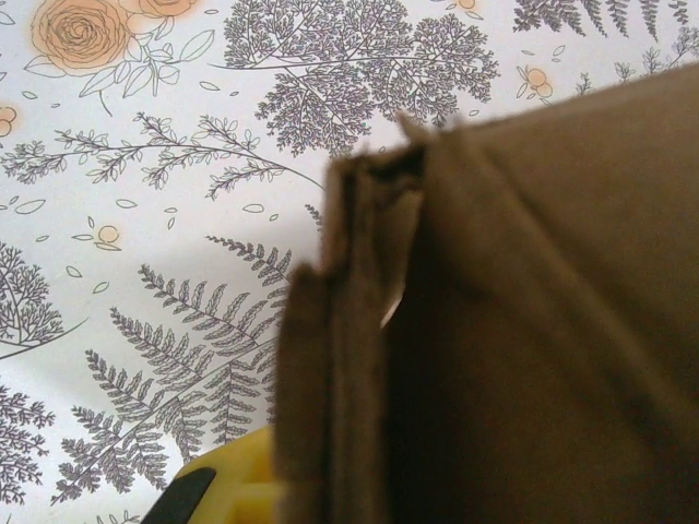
the depth at the spot at (622, 71)? Round it. Tell me briefly. Answer: 9in from the camera.
What's the camera depth reading for the spot at (61, 100)? Round it. Tell me briefly. Answer: 7in.
Of the spot at (220, 132) and the spot at (129, 428), which one is farther from the camera? Answer in a sentence. Answer: My answer is the spot at (220, 132).
What distance separates the spot at (10, 151) from the camera? Round it. Answer in a sentence. Answer: The depth is 7in.
Estimate how far from the lens the spot at (246, 202) is. Round it. Tell me briefly. Answer: Roughly 7in.
distance camera the spot at (320, 84)
Round it. Tell me briefly. Answer: Roughly 8in.
